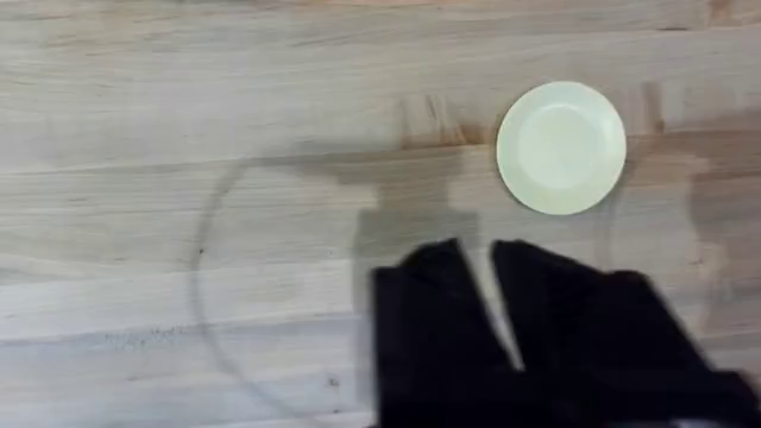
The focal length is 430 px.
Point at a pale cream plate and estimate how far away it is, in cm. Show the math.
Location: (561, 137)
Opposite edges: (561, 82), (561, 214)
Size in pixels = 214 - 82 = 132 px
True size ≈ 11.6 cm
Distance = focal length · true size / size in pixels = 430 · 11.6 / 132 = 37.8 cm
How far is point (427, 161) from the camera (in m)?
0.380
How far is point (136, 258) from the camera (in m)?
0.370
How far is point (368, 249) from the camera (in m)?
0.382
